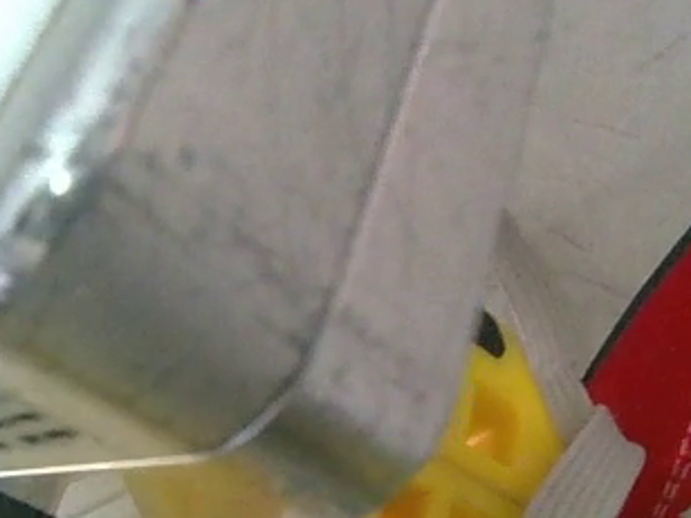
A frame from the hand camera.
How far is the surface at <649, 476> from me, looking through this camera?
Its depth is about 0.150 m.
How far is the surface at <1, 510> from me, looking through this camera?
Its depth is about 0.093 m.
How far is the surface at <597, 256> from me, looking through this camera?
Its depth is about 0.198 m.
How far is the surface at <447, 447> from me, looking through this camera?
Its depth is about 0.119 m.
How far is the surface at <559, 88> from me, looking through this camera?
Its depth is about 0.213 m.
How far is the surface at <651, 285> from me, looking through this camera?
Its depth is about 0.162 m.
